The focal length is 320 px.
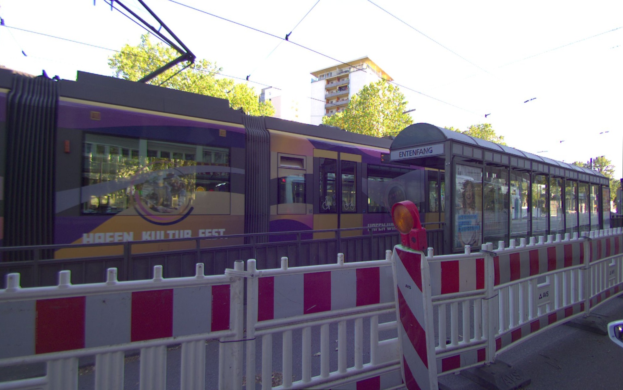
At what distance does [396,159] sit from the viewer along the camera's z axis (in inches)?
322

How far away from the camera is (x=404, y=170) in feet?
30.6

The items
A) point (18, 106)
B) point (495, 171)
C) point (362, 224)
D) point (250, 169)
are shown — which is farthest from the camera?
point (495, 171)

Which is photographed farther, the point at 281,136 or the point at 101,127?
the point at 281,136

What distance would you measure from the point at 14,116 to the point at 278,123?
433cm

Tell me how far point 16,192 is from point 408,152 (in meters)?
7.10

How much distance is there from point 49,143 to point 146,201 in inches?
123

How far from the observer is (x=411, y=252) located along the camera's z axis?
6002 millimetres

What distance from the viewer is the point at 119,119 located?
518 cm

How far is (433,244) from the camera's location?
6408 millimetres

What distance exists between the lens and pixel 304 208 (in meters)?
7.17

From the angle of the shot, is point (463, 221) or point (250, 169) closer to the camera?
point (250, 169)

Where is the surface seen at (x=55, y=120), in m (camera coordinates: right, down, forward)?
(-3.81, -1.09, 4.71)

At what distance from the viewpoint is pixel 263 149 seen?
21.9 ft

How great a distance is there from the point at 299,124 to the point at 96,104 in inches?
154

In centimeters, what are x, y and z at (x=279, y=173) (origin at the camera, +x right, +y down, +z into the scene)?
(-75, -51, 700)

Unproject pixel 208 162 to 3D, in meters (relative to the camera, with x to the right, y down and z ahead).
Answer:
(-1.97, -0.63, 5.97)

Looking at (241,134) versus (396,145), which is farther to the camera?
(396,145)

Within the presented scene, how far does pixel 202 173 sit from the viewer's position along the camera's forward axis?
5833 mm

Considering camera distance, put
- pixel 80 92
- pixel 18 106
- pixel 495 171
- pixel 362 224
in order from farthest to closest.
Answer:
pixel 495 171 > pixel 362 224 > pixel 80 92 > pixel 18 106

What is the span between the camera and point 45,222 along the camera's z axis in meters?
4.63

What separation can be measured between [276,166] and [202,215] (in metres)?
1.81

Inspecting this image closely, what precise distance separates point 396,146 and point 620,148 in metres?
19.9
